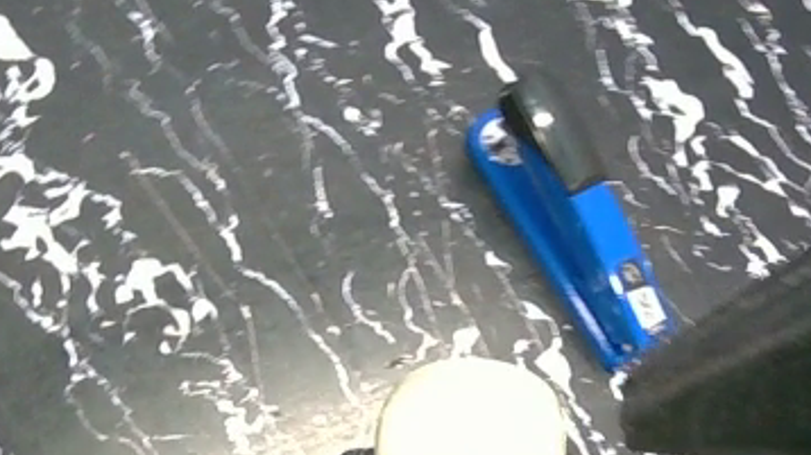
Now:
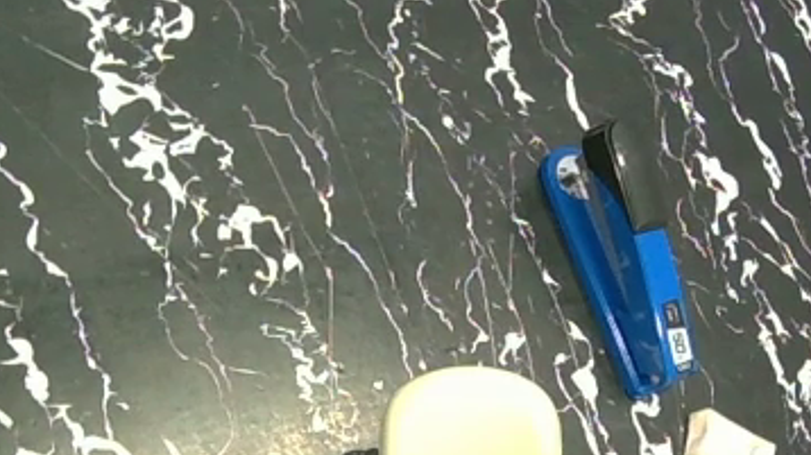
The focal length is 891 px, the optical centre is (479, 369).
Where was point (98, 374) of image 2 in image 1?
out of view
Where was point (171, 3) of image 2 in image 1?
[24, 60]
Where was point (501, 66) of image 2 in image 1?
[404, 38]
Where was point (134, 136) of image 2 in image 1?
[9, 214]
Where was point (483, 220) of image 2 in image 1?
[410, 213]
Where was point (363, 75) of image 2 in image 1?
[250, 86]
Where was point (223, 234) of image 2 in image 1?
[122, 296]
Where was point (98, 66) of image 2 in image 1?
out of view
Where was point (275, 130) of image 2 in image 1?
[161, 170]
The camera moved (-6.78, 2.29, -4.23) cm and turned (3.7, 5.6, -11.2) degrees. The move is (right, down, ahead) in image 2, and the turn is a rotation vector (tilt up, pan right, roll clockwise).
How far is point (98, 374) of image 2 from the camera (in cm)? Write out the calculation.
Match in image 1: out of view, so can't triangulate
Depth by eye: about 38.3 cm
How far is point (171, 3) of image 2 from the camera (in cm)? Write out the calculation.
Match in image 1: (24, 60)
Lens distortion: small
Without the rotation = (24, 60) rotated by (-3.7, -5.6, 11.2) degrees = (-12, 16)
Parallax in x = -12 - 171 = -183 px
Pixels from centre = -12 - 479 = -491 px
Depth = (focal length * move right - pixels from centre * move ahead) / parallax = (891 * (-6.78) - (-491) * (-4.23)) / (-183) = (-6040.98 - 2076.93) / (-183) = -8117.91 / (-183) = 44.4 cm
